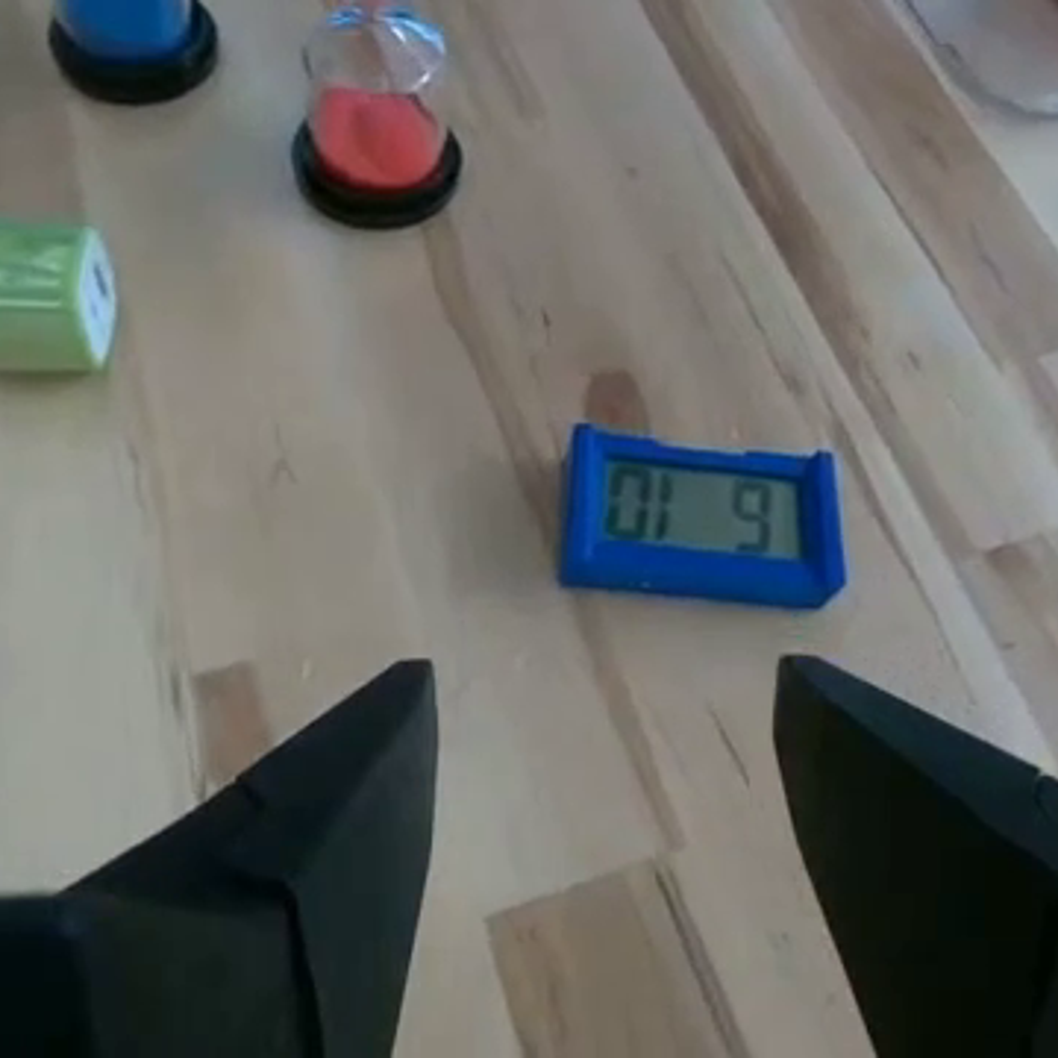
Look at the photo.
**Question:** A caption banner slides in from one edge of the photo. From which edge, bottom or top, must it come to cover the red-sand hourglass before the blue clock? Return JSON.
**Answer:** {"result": "top"}

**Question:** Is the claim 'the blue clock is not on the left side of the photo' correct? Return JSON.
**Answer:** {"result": "yes"}

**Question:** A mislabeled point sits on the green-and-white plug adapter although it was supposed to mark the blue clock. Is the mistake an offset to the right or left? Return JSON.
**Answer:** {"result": "left"}

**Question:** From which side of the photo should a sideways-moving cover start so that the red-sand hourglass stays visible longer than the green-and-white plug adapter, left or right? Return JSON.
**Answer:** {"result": "left"}

